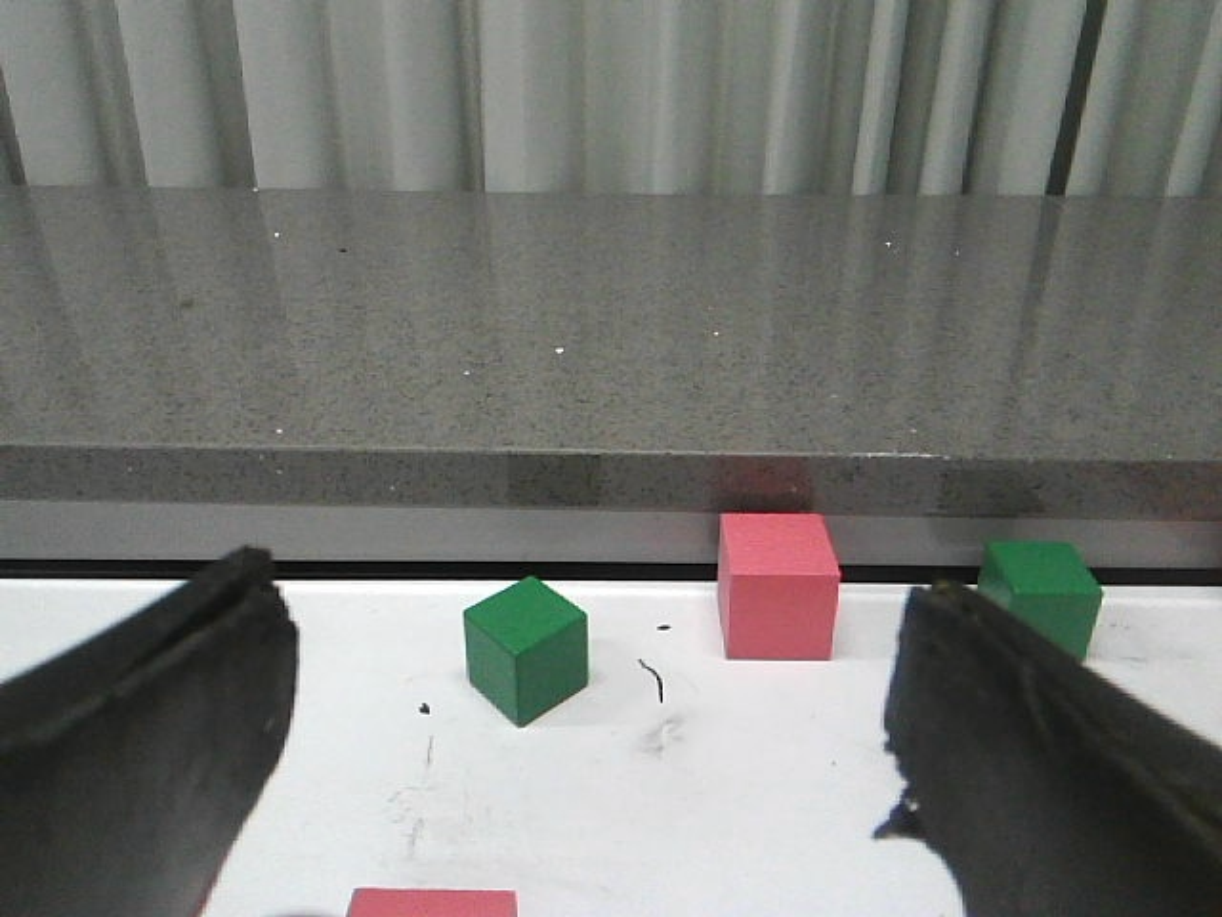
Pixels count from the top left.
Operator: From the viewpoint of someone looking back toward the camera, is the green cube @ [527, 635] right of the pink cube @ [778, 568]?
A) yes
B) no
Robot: A
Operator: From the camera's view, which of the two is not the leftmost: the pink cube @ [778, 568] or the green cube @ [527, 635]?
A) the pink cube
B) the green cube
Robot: A
